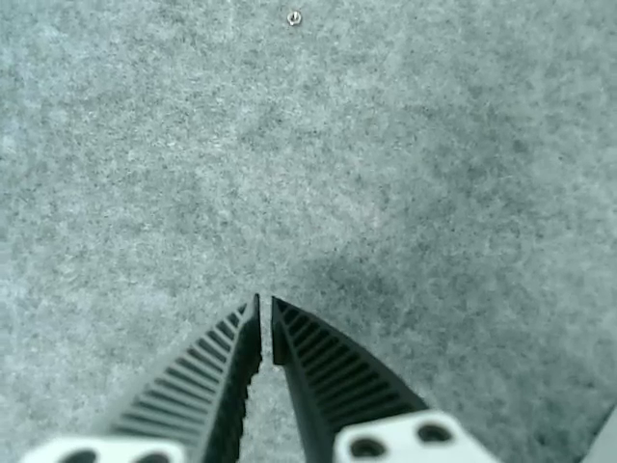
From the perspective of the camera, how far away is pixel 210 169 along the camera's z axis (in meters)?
0.165

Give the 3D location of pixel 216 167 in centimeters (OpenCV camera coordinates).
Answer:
(-3.4, -2.4, 16.5)

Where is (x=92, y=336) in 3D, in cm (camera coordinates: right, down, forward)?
(-7.8, 3.8, 15.9)

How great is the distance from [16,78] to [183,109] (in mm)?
64

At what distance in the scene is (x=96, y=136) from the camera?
16.4cm

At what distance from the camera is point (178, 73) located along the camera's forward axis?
0.167 meters

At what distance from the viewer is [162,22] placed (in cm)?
16.8

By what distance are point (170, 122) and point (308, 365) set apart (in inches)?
4.36

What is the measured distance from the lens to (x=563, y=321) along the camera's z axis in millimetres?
168

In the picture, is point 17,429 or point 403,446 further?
point 17,429

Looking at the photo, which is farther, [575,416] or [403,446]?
[575,416]

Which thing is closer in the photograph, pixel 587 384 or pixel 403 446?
pixel 403 446

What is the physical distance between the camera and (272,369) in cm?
16.0

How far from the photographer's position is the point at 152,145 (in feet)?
0.540

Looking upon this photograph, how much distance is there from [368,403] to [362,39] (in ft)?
0.459

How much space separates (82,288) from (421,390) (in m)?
0.131

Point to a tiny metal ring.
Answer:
[294, 17]

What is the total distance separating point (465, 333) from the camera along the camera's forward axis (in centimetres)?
16.5
